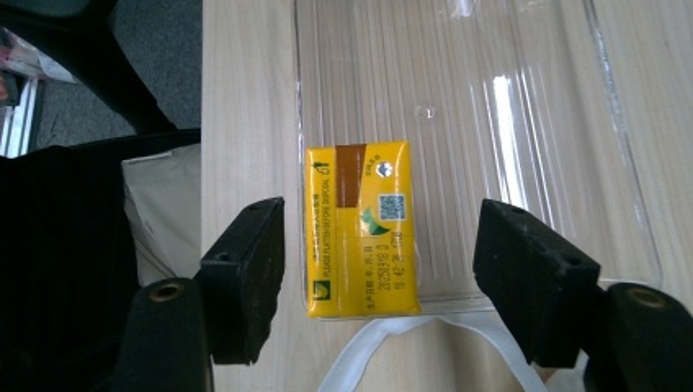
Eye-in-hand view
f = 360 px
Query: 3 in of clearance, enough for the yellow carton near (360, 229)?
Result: Yes
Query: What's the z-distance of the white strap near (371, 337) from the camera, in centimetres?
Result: 21.7 cm
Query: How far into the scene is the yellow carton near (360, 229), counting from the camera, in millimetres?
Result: 128 mm
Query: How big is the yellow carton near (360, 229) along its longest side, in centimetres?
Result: 6.2 cm
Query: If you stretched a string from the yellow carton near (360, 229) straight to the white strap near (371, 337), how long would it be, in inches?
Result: 4.6 in
